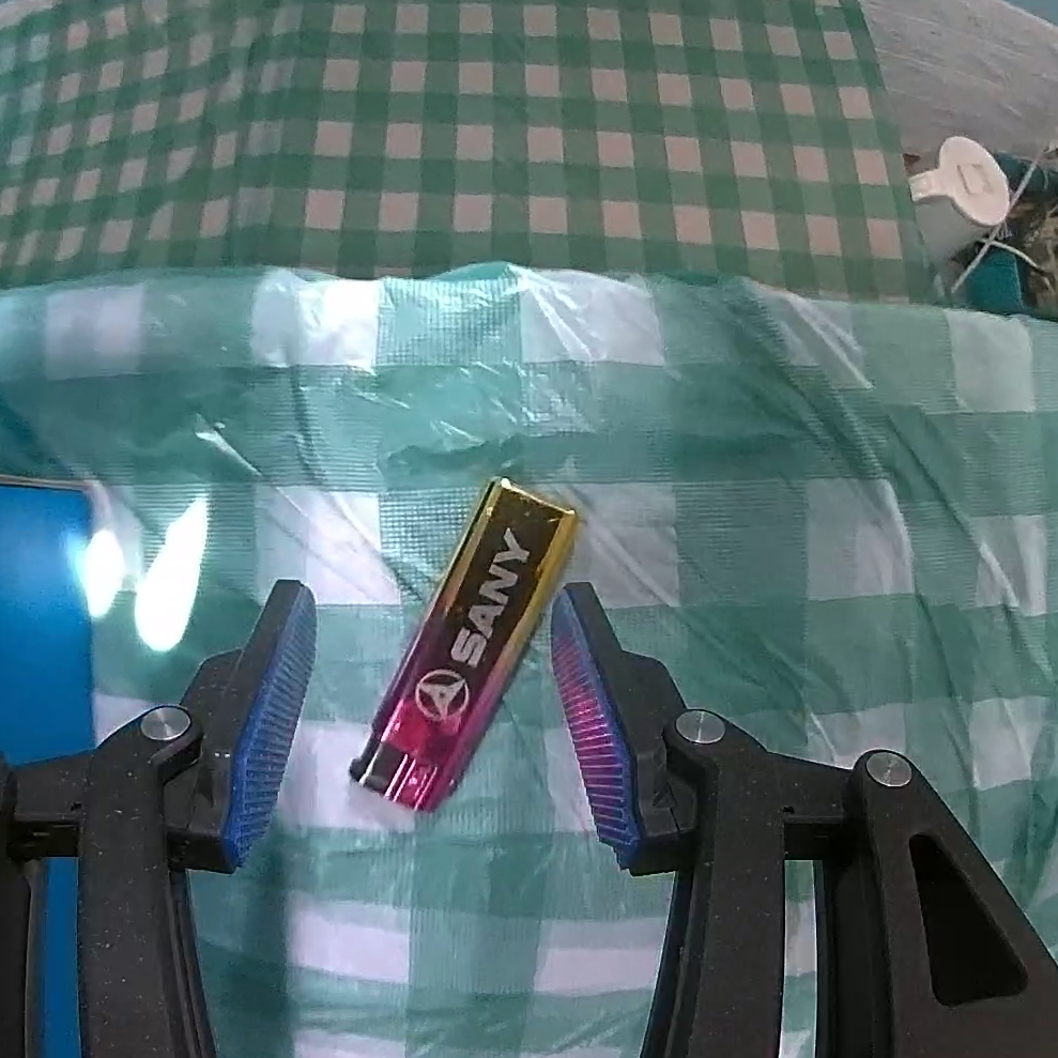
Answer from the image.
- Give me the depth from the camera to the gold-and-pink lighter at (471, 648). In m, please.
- 0.14 m
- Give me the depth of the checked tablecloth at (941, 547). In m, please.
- 0.13 m
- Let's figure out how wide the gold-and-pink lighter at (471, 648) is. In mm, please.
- 22 mm
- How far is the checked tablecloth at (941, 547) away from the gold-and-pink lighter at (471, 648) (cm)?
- 12 cm
